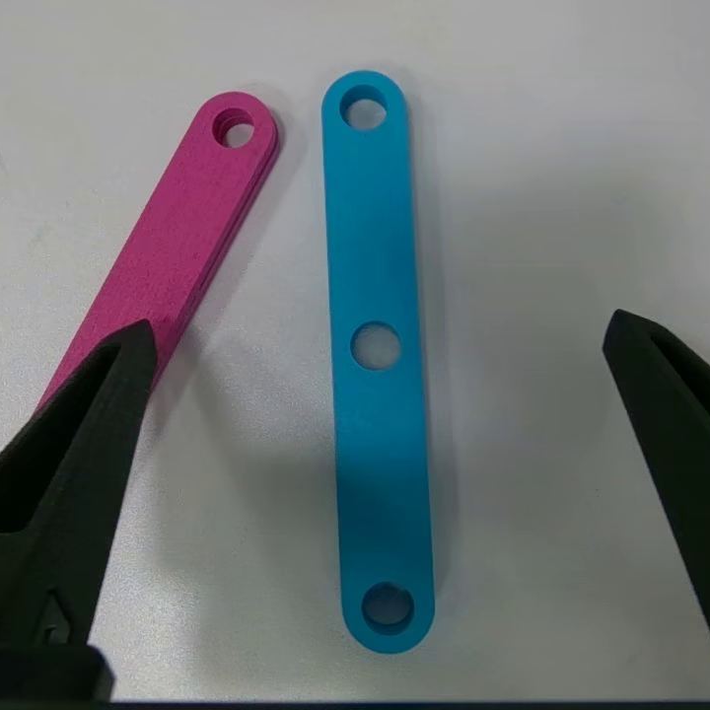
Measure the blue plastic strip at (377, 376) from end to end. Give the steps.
Physical span: about 11.7 cm
Edges: (364, 71), (390, 652)
Span in pixels = sqrt((390 - 364)^2 + (652 - 71)^2) = 582 px
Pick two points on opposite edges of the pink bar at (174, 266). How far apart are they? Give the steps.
Physical span: about 1.9 cm
Edges: (126, 241), (208, 285)
Span in pixels = sqrt((208 - 126)^2 + (285 - 241)^2) = 93 px
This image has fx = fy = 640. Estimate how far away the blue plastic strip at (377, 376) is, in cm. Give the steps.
Depth = focal length * physical span / span in pixels = 640 * 11.7 / 582 = 12.9 cm
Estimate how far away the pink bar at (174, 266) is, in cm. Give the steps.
Depth = focal length * physical span / span in pixels = 640 * 1.9 / 93 = 13.1 cm
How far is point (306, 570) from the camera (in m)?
0.130
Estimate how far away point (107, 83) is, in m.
0.148
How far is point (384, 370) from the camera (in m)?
0.128
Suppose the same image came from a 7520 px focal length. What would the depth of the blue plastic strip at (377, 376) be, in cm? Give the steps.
Depth = focal length * physical span / span in pixels = 7520 * 11.7 / 582 = 151.2 cm
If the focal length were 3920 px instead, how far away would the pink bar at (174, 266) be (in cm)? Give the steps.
Depth = focal length * physical span / span in pixels = 3920 * 1.9 / 93 = 80.1 cm
